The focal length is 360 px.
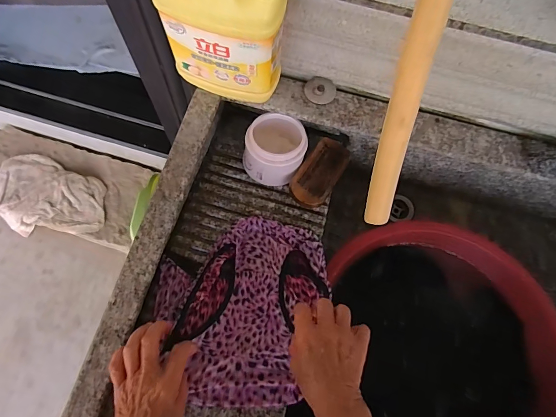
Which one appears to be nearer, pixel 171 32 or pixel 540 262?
pixel 171 32

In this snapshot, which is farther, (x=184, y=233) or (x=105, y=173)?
(x=105, y=173)

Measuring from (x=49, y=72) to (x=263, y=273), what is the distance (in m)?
1.028

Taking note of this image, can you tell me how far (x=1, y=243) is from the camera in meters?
1.166

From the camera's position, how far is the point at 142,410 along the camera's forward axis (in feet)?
1.186

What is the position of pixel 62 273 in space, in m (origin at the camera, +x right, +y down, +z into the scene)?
(-0.708, 0.213, 1.141)

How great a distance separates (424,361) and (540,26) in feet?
1.527

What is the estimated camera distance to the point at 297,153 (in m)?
0.541

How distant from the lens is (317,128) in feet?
2.101

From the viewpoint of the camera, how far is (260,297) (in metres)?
0.505

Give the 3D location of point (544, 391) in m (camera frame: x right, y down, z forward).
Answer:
(0.366, 0.251, 0.525)

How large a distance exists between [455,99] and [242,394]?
18.97 inches

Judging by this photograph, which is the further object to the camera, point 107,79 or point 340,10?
point 107,79

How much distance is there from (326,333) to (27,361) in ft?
3.672

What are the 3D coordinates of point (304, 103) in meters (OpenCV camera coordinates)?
(0.038, -0.159, 0.538)

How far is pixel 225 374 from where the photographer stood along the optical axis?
45.6cm

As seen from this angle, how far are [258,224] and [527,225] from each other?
21.17 inches

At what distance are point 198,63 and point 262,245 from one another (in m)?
0.272

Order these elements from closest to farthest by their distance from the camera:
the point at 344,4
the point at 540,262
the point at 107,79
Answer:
the point at 344,4
the point at 540,262
the point at 107,79

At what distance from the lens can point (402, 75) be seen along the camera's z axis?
0.254 metres

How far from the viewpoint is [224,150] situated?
61.4 centimetres

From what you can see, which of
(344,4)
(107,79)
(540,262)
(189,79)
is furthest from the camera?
(107,79)

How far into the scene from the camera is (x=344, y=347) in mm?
400
